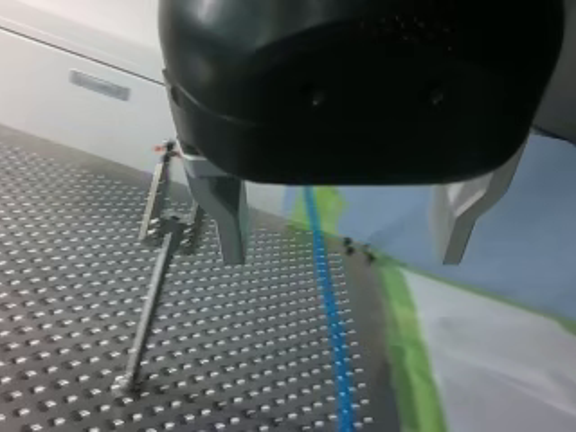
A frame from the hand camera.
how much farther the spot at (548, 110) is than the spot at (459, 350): 64.0 centimetres.
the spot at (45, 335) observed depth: 37.3 centimetres.
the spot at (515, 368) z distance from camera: 58.8 centimetres.
